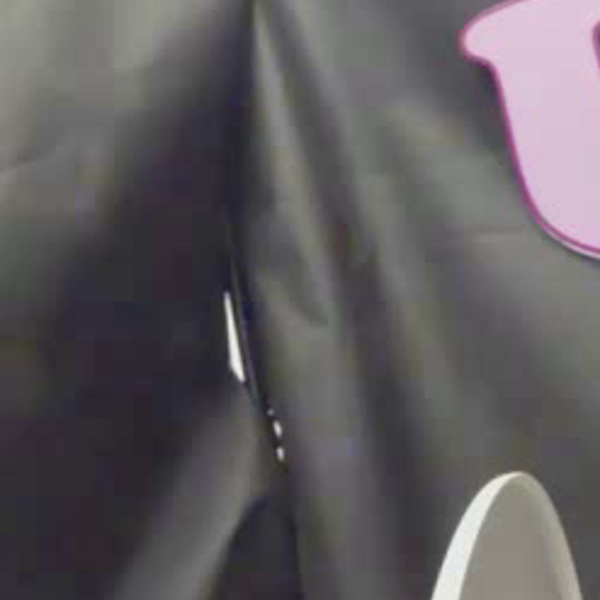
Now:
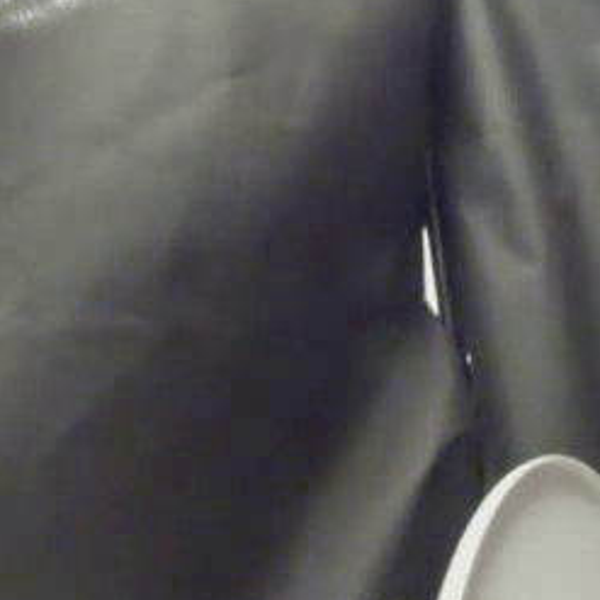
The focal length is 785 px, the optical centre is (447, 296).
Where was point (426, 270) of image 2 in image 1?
[230, 337]
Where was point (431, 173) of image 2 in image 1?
[229, 242]
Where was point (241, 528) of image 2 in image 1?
[50, 598]
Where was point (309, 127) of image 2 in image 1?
[93, 206]
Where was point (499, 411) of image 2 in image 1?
[300, 473]
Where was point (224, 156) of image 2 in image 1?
[8, 240]
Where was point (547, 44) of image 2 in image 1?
[341, 107]
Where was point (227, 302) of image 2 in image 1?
[16, 382]
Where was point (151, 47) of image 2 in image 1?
out of view
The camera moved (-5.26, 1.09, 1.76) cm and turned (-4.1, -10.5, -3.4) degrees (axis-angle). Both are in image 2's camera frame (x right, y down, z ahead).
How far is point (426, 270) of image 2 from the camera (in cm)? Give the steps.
In image 1: (230, 337)
Lens distortion: too large to triangulate
Depth ≈ 64.4 cm
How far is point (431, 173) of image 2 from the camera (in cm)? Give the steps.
In image 1: (229, 242)
Lens distortion: too large to triangulate
Depth ≈ 67.3 cm
